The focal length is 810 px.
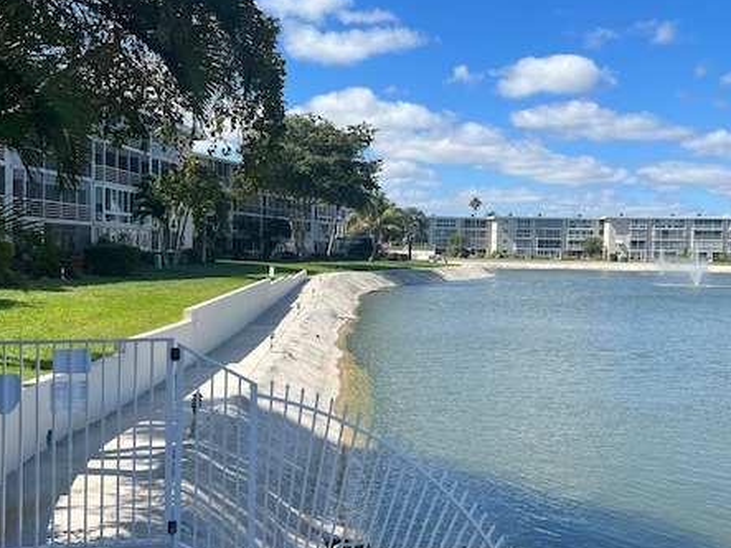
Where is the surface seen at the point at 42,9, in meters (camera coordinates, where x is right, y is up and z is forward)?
(-3.25, 2.66, 8.03)

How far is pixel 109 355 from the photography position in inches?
541

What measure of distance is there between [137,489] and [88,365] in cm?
281

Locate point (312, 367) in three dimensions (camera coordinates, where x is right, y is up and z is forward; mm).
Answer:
(-1493, -2614, 22743)

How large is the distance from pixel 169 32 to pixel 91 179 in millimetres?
45402

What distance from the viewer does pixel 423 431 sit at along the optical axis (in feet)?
59.5

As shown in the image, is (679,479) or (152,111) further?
(679,479)

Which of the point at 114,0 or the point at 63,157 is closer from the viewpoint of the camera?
the point at 63,157

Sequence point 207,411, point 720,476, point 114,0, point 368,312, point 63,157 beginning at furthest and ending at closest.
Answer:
point 368,312
point 720,476
point 207,411
point 114,0
point 63,157

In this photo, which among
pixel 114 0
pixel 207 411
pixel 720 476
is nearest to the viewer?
pixel 114 0

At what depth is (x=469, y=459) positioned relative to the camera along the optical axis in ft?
52.1

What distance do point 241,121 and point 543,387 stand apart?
16.0 metres

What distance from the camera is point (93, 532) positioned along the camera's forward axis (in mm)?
7232

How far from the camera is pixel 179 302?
25900 mm

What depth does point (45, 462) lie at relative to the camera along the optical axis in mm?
9585

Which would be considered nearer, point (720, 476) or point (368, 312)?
point (720, 476)

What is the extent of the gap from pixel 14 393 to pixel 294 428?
9392 mm

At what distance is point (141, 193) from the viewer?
173ft

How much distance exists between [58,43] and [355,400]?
14484mm

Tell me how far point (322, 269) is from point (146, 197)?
2004cm

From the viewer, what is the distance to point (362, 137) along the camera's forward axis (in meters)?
79.3

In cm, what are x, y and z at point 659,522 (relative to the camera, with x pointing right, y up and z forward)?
(459, -389, 1292)

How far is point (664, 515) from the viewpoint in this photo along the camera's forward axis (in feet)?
43.4
